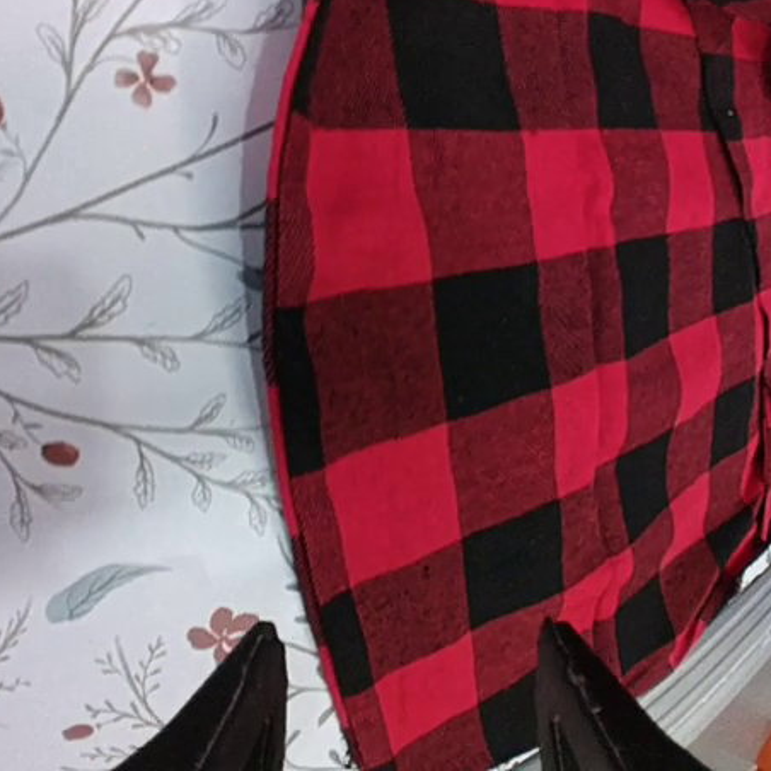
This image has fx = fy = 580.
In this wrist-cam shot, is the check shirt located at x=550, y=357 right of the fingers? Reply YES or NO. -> YES
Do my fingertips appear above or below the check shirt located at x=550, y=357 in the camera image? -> below
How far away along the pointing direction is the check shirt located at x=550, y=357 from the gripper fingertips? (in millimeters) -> 97 mm
